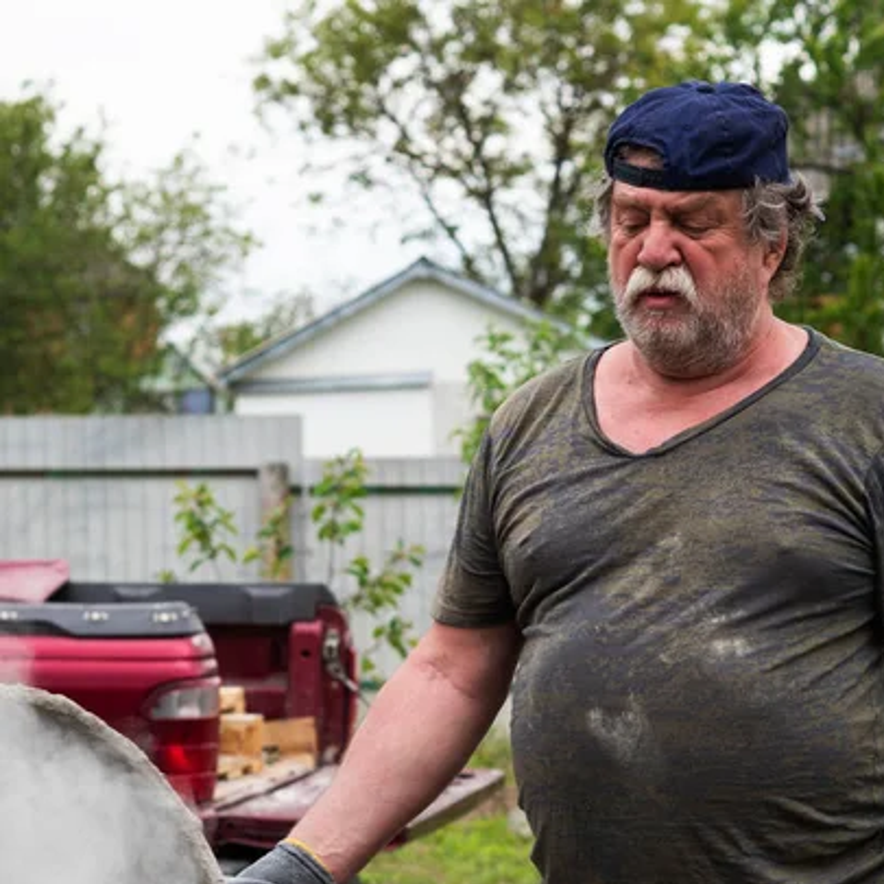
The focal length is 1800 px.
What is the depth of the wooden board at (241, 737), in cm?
576.0
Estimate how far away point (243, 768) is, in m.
5.574
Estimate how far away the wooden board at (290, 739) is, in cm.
600.8
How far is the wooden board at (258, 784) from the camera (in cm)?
539.1
